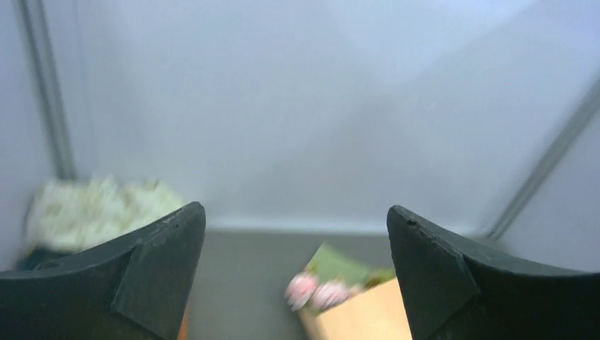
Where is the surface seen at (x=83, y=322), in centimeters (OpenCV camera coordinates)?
(-4.7, 3.3, 6.6)

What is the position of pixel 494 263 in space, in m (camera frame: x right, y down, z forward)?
(0.047, 0.022, 0.073)

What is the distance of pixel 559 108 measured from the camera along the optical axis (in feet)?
2.568

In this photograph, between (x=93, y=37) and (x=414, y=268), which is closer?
(x=414, y=268)

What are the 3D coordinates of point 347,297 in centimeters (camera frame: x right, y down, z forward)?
(8.5, 22.3, 54.0)

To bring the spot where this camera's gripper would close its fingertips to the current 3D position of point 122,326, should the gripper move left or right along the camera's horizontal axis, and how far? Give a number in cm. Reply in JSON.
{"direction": "left", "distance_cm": 4.4}

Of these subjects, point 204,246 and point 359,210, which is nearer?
point 204,246

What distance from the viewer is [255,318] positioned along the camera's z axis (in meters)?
0.570

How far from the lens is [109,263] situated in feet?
0.246

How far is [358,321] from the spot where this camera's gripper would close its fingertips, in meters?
0.415

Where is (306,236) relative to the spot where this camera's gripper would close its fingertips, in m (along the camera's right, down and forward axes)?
(0.018, 0.148, 0.641)

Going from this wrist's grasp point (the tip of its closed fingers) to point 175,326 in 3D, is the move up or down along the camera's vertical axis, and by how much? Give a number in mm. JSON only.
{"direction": "down", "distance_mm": 39}

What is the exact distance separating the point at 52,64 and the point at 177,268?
59.6 cm

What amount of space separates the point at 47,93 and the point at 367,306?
66.1 centimetres

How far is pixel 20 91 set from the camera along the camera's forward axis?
1.567ft

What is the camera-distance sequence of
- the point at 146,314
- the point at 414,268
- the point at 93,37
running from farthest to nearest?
the point at 93,37 > the point at 414,268 > the point at 146,314

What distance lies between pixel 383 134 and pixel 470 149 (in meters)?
0.265

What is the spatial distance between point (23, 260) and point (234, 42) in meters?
0.517

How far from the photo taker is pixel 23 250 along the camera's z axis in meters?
0.514

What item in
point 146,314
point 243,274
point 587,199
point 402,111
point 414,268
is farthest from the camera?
point 587,199

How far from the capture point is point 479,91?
715 millimetres

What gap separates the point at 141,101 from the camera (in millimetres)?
586

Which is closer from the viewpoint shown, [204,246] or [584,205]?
[204,246]

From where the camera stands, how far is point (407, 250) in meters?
0.119

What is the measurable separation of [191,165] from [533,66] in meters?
0.820

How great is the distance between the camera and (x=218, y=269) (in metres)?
0.646

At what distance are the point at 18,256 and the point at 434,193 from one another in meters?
0.926
